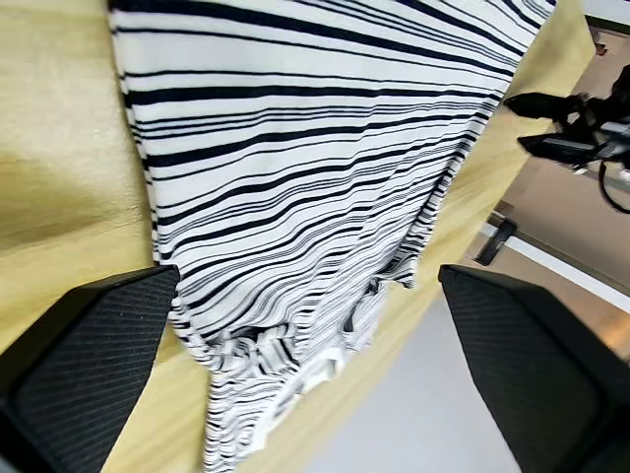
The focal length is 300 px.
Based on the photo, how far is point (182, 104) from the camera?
9.0 cm

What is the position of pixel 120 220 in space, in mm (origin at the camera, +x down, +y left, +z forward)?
(-12, 64, 99)

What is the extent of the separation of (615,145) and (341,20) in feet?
1.11

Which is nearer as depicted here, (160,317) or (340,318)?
(160,317)

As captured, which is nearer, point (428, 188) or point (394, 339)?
point (428, 188)

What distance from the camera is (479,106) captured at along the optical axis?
0.25m

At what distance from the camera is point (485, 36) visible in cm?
18.8

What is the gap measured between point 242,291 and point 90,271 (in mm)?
72

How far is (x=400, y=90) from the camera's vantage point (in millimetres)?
160

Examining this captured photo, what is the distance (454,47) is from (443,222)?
26.5 cm

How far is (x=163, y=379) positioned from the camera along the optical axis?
0.531ft

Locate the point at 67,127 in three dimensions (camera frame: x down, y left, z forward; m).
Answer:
(-0.033, 0.063, 0.077)

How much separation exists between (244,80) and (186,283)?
8.3 centimetres

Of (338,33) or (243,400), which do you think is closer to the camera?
(338,33)

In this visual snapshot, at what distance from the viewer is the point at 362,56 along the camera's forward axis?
0.419 ft

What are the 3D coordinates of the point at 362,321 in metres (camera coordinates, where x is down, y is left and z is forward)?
(0.082, -0.060, 0.367)

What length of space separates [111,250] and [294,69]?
91mm

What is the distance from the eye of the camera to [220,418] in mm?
231

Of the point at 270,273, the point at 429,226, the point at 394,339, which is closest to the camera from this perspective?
the point at 270,273

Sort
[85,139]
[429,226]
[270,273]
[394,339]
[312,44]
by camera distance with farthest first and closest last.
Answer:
1. [394,339]
2. [429,226]
3. [270,273]
4. [312,44]
5. [85,139]

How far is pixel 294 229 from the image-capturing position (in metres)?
0.17

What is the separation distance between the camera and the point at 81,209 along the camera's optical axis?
0.09 m

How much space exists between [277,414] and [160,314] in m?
0.27
